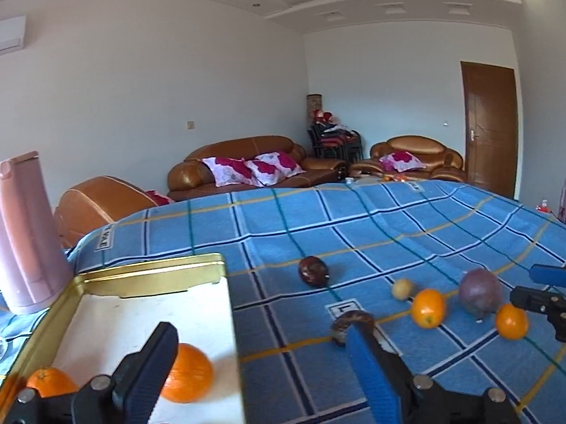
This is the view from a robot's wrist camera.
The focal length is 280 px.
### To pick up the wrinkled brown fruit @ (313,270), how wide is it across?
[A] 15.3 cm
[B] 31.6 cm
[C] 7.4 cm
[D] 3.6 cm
D

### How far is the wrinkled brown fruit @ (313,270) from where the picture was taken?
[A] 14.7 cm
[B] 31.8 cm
B

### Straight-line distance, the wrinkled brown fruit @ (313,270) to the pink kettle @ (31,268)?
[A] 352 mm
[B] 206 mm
A

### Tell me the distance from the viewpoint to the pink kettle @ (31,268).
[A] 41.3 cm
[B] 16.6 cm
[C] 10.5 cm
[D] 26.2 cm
D

